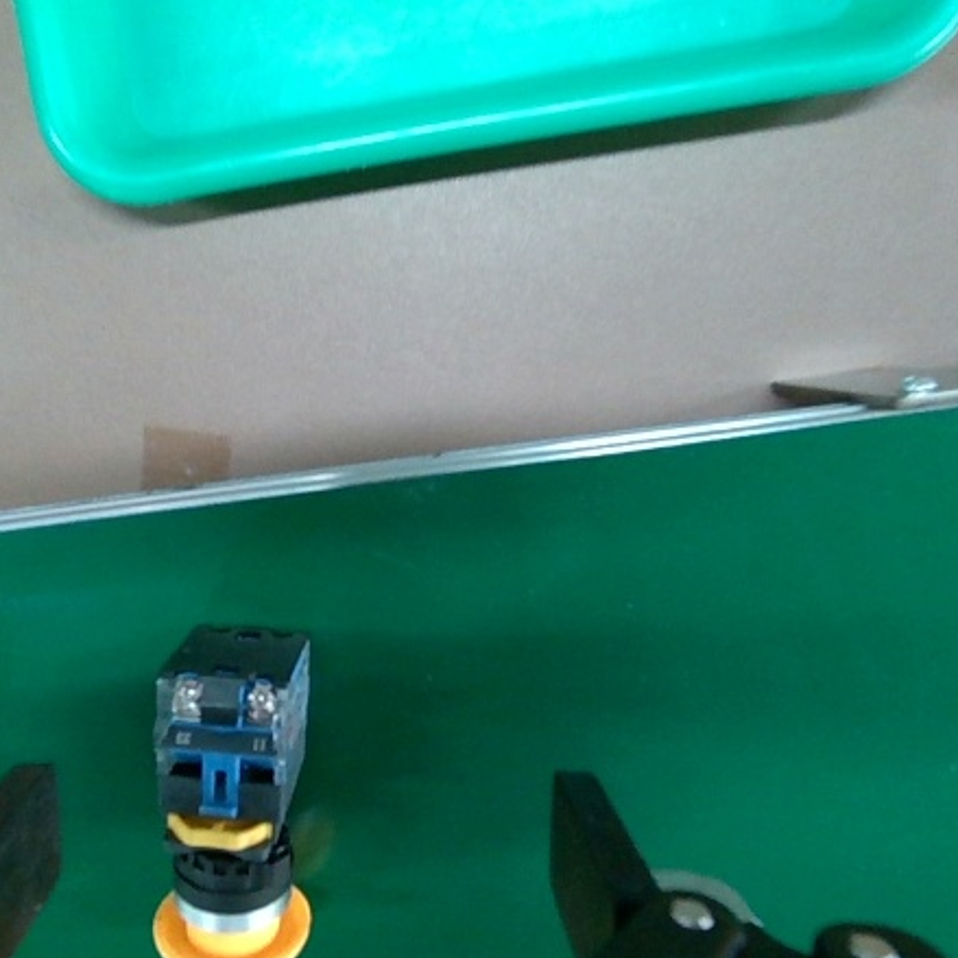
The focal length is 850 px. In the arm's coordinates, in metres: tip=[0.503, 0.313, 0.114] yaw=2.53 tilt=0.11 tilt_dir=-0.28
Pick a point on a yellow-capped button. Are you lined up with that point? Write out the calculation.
Yellow-capped button: pixel (230, 797)
Spot straight below the gripper: (344, 693)
Error right in the image ~ -0.019 m
Error up in the image ~ -0.007 m
Image right, in the arm's axes = (cos(yaw), sin(yaw)) = (cos(2.53), sin(2.53)) = (-0.819, 0.574)
Image up, in the arm's axes = (-sin(yaw), cos(yaw)) = (-0.574, -0.819)
Move = error right * image right + error up * image up = -0.019 * (-0.819, 0.574) + (-0.007) * (-0.574, -0.819) = (0.020, -0.005) m
Goal = tip + move = (0.503, 0.313) + (0.020, -0.005) = (0.523, 0.308) m
Distance to move = sqrt(0.020**2 + (-0.005)**2) = 0.021 m
Lined up (within 0.02 m)? 0.021 >= 0.02, so no
